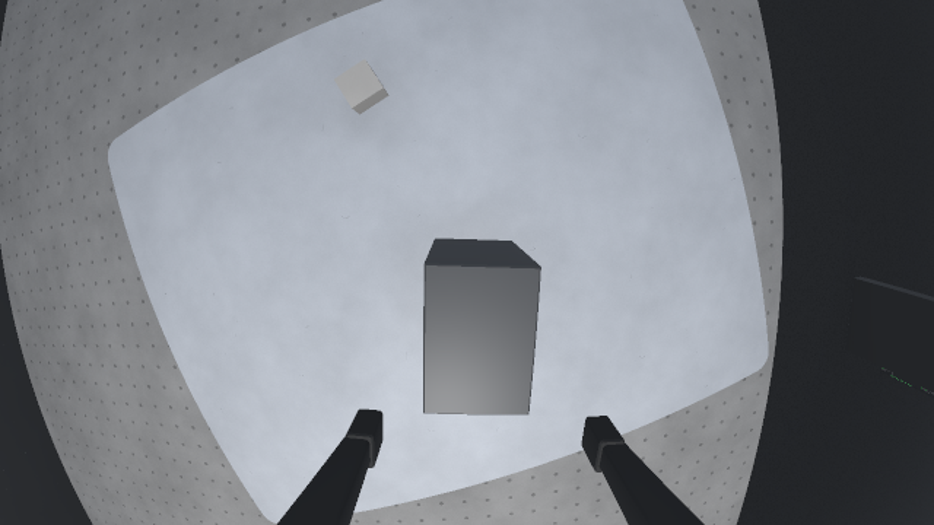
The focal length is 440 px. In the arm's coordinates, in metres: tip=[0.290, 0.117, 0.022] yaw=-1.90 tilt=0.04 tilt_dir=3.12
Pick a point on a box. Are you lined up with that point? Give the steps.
Box: at (479, 327)
Going straight down, the gripper lands at: (474, 351)
Offset right in the image ≈ 0.001 m
Offset up in the image ≈ 0.011 m
Image right, in the arm's axes = (cos(yaw), sin(yaw)) = (cos(-1.90), sin(-1.90)) = (-0.323, -0.946)
Image up, in the arm's axes = (-sin(yaw), cos(yaw)) = (0.946, -0.323)
Move = offset right × image right + offset up × image up = 0.001 × (-0.323, -0.946) + 0.011 × (0.946, -0.323) = (0.010, -0.004) m
Goal = tip + move = (0.290, 0.117) + (0.010, -0.004) = (0.300, 0.113) m
Length of the move = √(0.010² + (-0.004)²) = 0.011 m
Lined up (within 0.02 m)? 0.011 < 0.02, so yes
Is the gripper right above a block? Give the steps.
Block: at (361, 86)
Going straight down, the gripper lands at: (474, 351)
Offset right in the image ≈ -0.070 m
Offset up in the image ≈ 0.126 m
Image right, in the arm's axes = (cos(yaw), sin(yaw)) = (cos(-1.90), sin(-1.90)) = (-0.323, -0.946)
Image up, in the arm's axes = (-sin(yaw), cos(yaw)) = (0.946, -0.323)
Move = offset right × image right + offset up × image up = -0.070 × (-0.323, -0.946) + 0.126 × (0.946, -0.323) = (0.142, 0.026) m
Goal = tip + move = (0.290, 0.117) + (0.142, 0.026) = (0.432, 0.143) m
Length of the move = √(0.142² + 0.026²) = 0.144 m
Lined up (within 0.02 m)? 0.144 ≥ 0.02, so no
